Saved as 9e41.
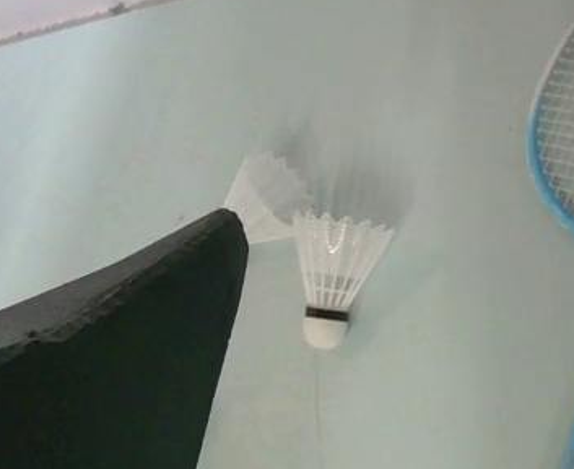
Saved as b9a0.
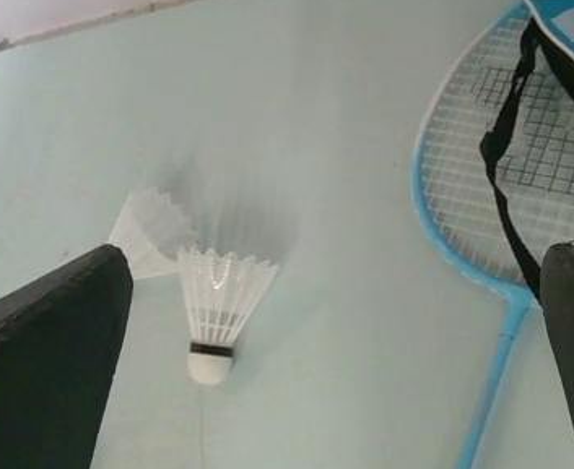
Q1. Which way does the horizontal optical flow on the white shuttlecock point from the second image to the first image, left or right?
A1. right

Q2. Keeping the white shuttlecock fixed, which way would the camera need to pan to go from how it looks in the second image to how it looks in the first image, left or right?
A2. left

